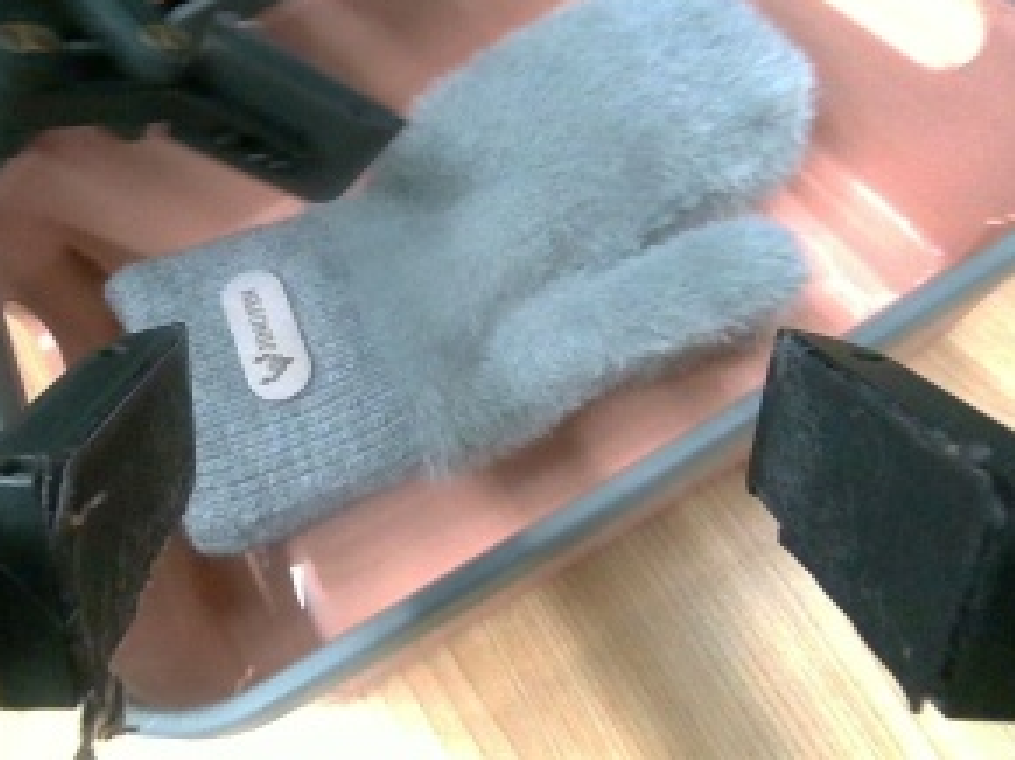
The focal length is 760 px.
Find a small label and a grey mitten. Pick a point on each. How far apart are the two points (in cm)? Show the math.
Small label: at (257, 302), depth: about 19.6 cm
Grey mitten: at (540, 260), depth: about 19.8 cm
Gap in the image plane: about 7.4 cm
Depth gap = 19.8 - 19.6 = 0.2 cm
Total distance = sqrt(gap in the image plane^2 + depth gap^2) = sqrt(7.4^2 + 0.2^2) = 7.4 cm
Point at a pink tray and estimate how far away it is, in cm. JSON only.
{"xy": [974, 155], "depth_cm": 20.9}
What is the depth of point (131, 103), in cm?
12.5
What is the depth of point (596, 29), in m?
0.212
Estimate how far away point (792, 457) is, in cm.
8.9
